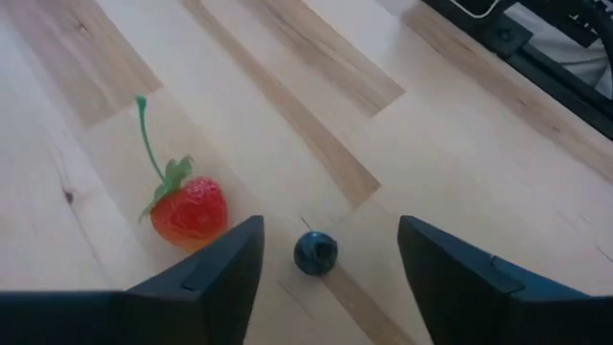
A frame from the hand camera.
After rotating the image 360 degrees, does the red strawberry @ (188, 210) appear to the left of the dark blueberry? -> yes
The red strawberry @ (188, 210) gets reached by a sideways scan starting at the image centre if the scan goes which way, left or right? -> left
